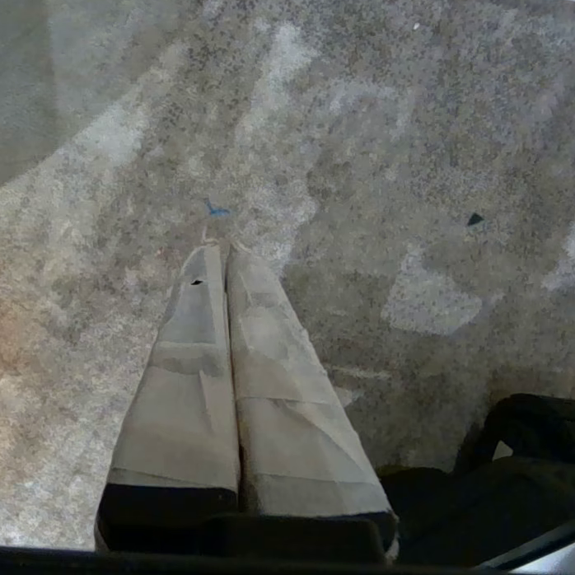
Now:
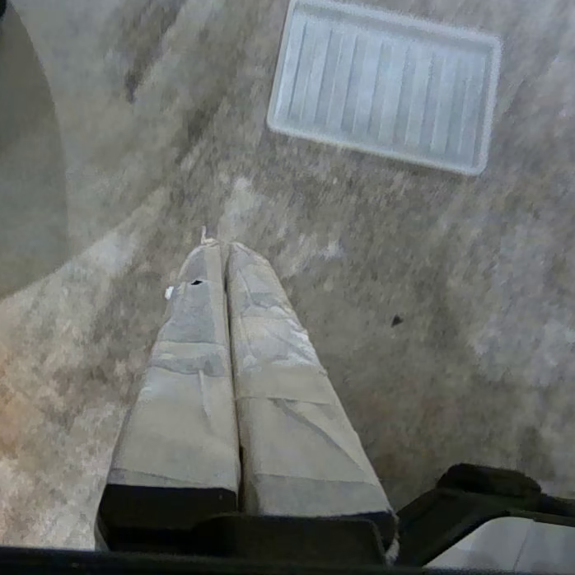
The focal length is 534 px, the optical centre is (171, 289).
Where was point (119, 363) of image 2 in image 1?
[128, 271]
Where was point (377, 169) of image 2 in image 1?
[479, 6]
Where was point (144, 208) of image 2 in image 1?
[155, 72]
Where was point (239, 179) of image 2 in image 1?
[283, 26]
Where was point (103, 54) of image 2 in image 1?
out of view
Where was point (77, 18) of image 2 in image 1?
out of view
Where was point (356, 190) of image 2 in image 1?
[444, 39]
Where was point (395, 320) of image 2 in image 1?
[473, 219]
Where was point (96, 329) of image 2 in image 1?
[100, 232]
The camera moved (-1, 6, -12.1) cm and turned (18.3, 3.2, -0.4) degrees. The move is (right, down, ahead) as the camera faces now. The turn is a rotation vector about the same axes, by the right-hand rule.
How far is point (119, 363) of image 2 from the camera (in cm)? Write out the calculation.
Same point in image 1: (128, 271)
Lens distortion: small
Without the rotation = (128, 271) rotated by (-18.3, -3.2, 0.4) degrees = (95, 446)
Parallax in y = 446 - 363 = 83 px
Pixels from centre = 446 - 289 = 157 px
Depth = (focal length × move down - pixels from centre × move ahead) / parallax = (534 × 6 - 157 × (-12.1)) / 83 = (3204 - (-1899.7)) / 83 = 5103.7 / 83 = 61.5 cm
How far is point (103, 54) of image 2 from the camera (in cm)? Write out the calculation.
Same point in image 1: out of view, so can't triangulate
Estimated depth ≈ 65.8 cm
